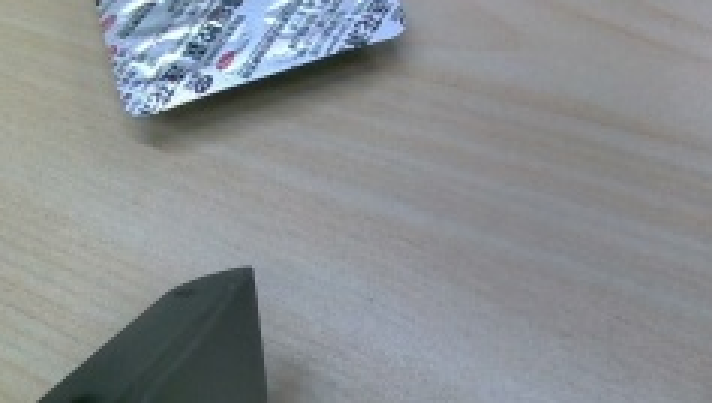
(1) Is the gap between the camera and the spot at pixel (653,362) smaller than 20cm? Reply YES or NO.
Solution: YES
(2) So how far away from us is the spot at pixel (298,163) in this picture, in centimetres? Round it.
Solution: about 13cm
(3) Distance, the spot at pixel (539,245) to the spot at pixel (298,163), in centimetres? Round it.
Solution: about 5cm
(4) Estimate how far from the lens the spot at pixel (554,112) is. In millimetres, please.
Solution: about 131mm
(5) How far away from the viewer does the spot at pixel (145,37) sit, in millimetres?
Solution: about 144mm
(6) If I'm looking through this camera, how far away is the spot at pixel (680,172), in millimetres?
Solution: about 119mm
